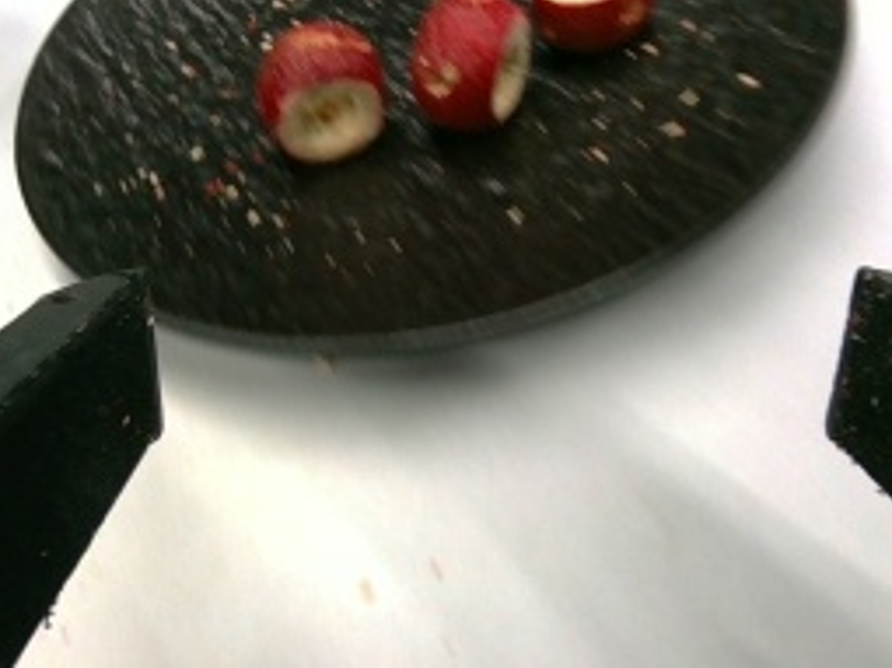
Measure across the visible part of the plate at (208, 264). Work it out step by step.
Real size ≈ 19.6 cm
Edge pixels: (26, 89), (830, 89)
Apparent size = 830 − 26 = 804 px
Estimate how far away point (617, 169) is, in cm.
16.0
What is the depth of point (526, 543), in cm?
13.1
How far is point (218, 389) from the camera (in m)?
0.162
